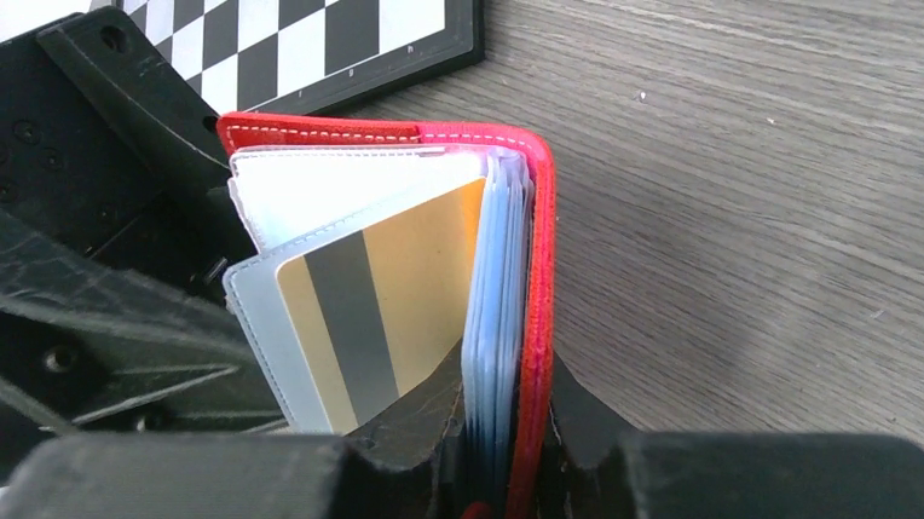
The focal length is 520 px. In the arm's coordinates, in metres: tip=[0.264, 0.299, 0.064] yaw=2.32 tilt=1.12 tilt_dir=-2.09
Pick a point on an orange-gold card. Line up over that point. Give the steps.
Orange-gold card: at (376, 304)
Where the gripper would land: (577, 355)
Offset right in the image ≈ -0.010 m
Offset up in the image ≈ 0.009 m
Image right, in the arm's axes = (cos(yaw), sin(yaw)) = (cos(2.32), sin(2.32)) = (-0.681, 0.732)
Image up, in the arm's axes = (-sin(yaw), cos(yaw)) = (-0.732, -0.681)
Move = offset right * image right + offset up * image up = -0.010 * (-0.681, 0.732) + 0.009 * (-0.732, -0.681) = (0.000, -0.013) m
Goal = tip + move = (0.264, 0.299) + (0.000, -0.013) = (0.264, 0.286) m
Distance to move = sqrt(0.000^2 + (-0.013)^2) = 0.013 m
Already lined up (within 0.02 m)? 0.013 < 0.02, so yes
